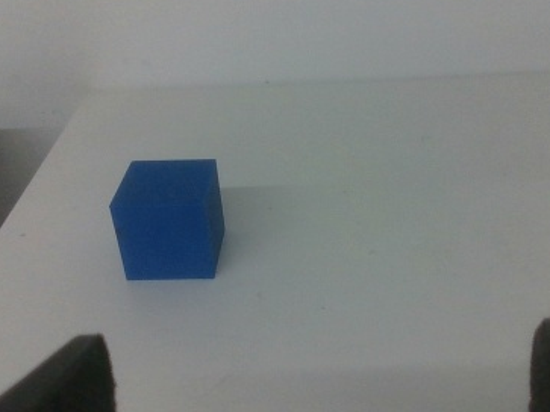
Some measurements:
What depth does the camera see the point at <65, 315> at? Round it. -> 38 centimetres.
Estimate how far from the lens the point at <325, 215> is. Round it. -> 44 centimetres.
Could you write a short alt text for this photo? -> A blue cube sits alone on a plain white surface.
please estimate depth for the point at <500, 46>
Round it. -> 60 centimetres.
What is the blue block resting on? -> A white tabletop
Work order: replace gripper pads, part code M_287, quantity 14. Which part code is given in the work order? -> M_287
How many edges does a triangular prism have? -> Nine edges
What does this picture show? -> It shows a solid blue cube resting on a white tabletop, with dark gripper tips at the lower corners and a pale wall behind.
